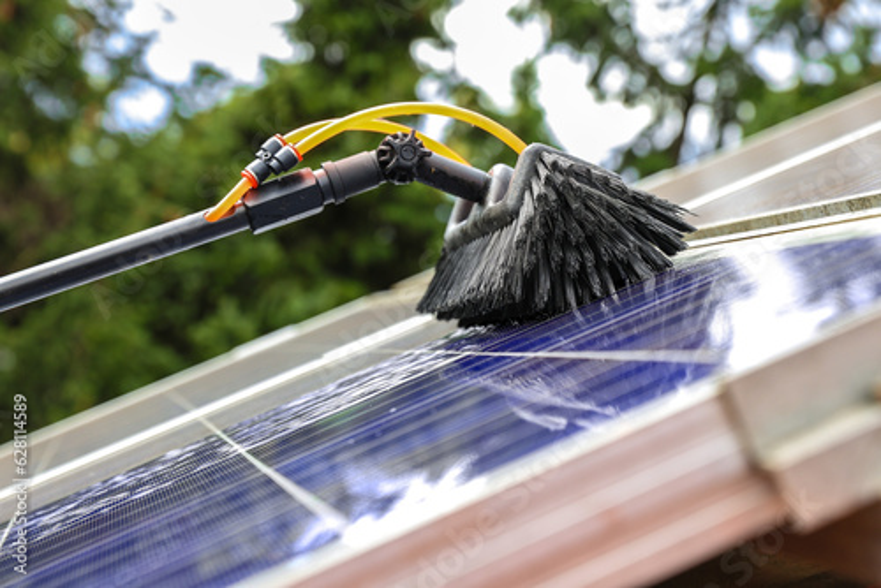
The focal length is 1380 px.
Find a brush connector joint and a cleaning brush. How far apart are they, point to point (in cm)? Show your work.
Brush connector joint: at (400, 157), depth ~ 107.5 cm
Cleaning brush: at (548, 240), depth ~ 101.3 cm
Offset across the image ~ 12.9 cm
Depth offset = 107.5 - 101.3 = 6.2 cm
Straight-line distance = sqrt(offset across the image**2 + depth offset**2) = sqrt(12.9**2 + 6.2**2) = 14.3 cm
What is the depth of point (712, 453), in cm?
66.6
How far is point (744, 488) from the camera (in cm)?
66.8
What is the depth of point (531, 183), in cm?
103.8
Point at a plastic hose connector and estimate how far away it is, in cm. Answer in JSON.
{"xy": [270, 161], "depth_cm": 104.2}
